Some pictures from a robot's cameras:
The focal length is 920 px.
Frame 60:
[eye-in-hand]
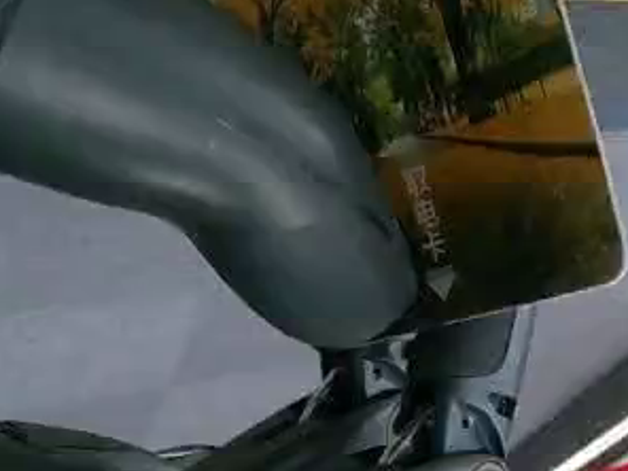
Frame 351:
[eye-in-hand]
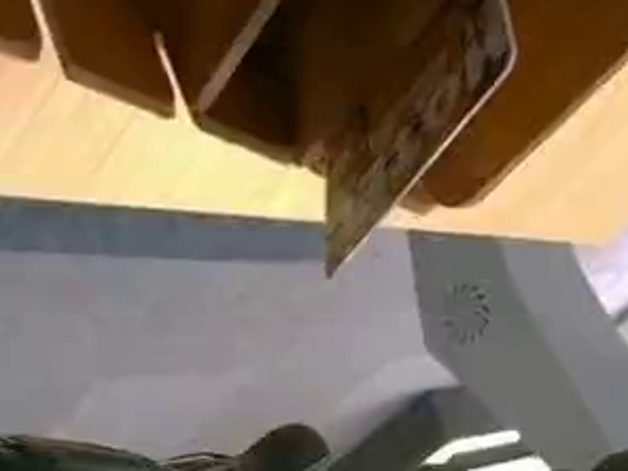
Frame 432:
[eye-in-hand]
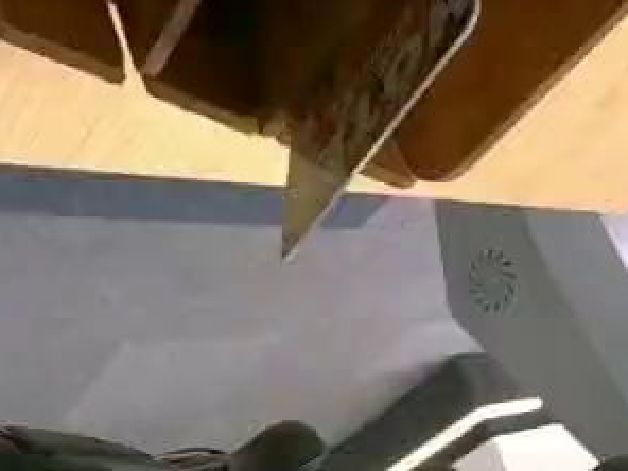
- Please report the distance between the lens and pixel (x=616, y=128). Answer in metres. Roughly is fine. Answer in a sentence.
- By my estimate, pixel (x=616, y=128) is 0.5 m from the camera.
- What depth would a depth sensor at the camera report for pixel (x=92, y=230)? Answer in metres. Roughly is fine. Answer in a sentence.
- The distance from the camera to pixel (x=92, y=230) is 2.1 m.
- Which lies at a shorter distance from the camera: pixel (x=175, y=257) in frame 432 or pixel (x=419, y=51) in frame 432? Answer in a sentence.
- Pixel (x=175, y=257) in frame 432 and pixel (x=419, y=51) in frame 432 differ in depth, and the closer of them is pixel (x=419, y=51) in frame 432.
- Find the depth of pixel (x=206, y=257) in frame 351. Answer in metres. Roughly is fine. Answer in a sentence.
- Pixel (x=206, y=257) in frame 351 has a depth from the camera of 2.2 m.
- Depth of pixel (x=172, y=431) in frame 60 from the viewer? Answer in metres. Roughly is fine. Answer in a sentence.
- Along the camera's viewing axis, pixel (x=172, y=431) in frame 60 is 3.2 m out.
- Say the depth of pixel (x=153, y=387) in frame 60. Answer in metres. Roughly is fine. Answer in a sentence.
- Pixel (x=153, y=387) in frame 60 is at a depth of 2.8 m.
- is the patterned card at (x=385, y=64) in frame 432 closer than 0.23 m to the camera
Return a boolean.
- true
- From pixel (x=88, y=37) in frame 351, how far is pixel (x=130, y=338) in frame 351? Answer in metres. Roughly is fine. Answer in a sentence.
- Going straight from pixel (x=88, y=37) in frame 351 to pixel (x=130, y=338) in frame 351 covers 2.3 m.
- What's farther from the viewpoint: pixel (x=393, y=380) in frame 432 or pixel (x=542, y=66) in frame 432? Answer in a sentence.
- Between pixel (x=393, y=380) in frame 432 and pixel (x=542, y=66) in frame 432, the one lying at greater depth is pixel (x=393, y=380) in frame 432.
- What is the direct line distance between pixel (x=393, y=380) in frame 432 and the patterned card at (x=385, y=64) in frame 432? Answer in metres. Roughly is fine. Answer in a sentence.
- A straight line from pixel (x=393, y=380) in frame 432 to the patterned card at (x=385, y=64) in frame 432 would be 3.8 m long.
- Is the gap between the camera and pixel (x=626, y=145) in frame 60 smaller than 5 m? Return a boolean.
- true
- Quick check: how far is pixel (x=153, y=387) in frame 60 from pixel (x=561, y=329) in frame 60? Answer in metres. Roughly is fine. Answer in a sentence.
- Pixel (x=561, y=329) in frame 60 lies at a distance from pixel (x=153, y=387) in frame 60 of about 1.6 m.
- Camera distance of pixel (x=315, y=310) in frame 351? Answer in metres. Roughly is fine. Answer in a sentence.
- By my estimate, pixel (x=315, y=310) in frame 351 is 2.8 m from the camera.
